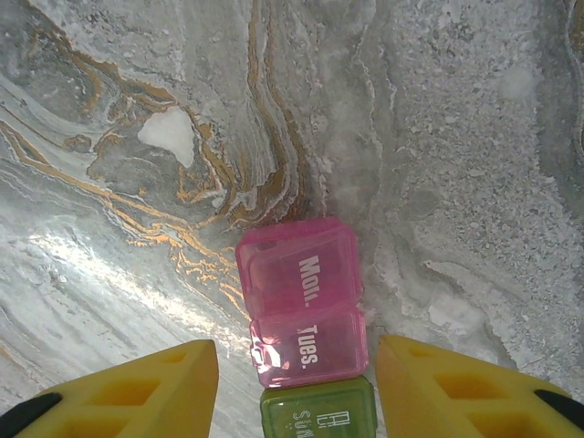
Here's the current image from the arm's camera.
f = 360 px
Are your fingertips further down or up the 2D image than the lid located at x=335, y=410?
Up
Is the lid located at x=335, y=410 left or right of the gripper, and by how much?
0.6 inches right
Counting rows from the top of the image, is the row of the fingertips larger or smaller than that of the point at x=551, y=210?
Larger
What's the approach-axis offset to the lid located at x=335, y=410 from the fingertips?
Roughly 0.7 inches
